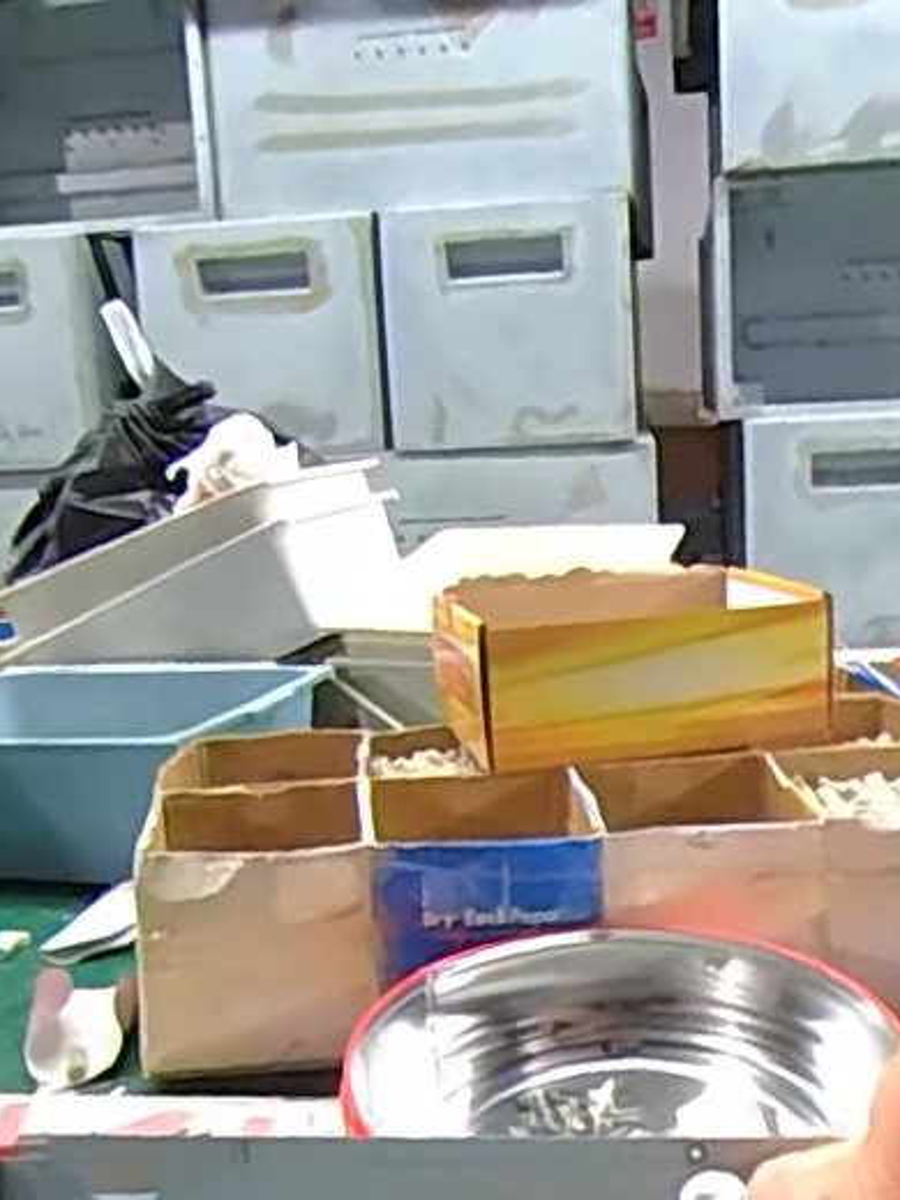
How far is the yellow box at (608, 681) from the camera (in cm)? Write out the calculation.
Edges: (433, 676), (835, 644)
Physical span ≈ 27.3 cm
Span in the image = √((835 - 433)² + (676 - 644)²) = 403 px
Focal length ≈ 1340 px
Depth = focal length × physical span / span in the image = 1340 × 27.3 / 403 = 90.8 cm
